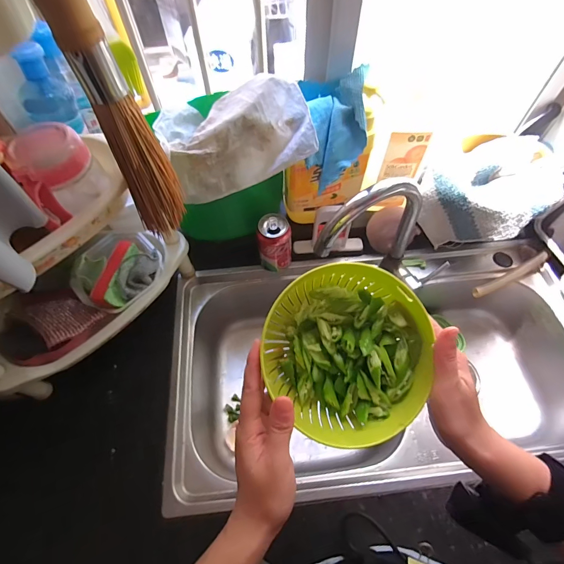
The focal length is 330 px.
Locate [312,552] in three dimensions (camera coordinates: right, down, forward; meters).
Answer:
(0.040, 0.363, 0.443)

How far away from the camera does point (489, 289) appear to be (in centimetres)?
65.6

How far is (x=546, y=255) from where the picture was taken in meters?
0.67

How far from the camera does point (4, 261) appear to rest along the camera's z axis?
11.37 inches

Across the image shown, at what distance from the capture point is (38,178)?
1.129ft

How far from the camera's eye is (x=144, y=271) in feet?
1.75

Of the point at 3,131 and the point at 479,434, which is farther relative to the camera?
the point at 3,131

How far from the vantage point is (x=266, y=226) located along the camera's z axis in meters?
0.59

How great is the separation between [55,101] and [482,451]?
1.996 feet

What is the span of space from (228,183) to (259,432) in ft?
1.30

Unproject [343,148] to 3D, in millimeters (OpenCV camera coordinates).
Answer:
(97, -210, 518)

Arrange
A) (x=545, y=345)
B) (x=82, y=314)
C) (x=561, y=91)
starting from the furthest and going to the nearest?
1. (x=545, y=345)
2. (x=561, y=91)
3. (x=82, y=314)

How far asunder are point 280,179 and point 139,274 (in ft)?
1.01

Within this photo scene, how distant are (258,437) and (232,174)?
1.315ft

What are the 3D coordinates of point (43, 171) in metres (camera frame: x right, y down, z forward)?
(-0.249, -0.116, 0.346)

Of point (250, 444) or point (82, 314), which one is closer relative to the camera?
point (250, 444)

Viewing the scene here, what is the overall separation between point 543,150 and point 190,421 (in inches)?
32.53

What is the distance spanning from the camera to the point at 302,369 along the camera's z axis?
0.33 meters

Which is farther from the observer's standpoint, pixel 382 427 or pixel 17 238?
pixel 17 238

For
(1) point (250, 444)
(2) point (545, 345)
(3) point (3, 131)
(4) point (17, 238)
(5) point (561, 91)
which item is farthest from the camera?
(2) point (545, 345)

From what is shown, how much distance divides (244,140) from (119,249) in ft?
0.88

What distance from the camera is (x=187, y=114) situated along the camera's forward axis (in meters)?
0.53

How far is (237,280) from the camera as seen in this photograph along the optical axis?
26.89 inches
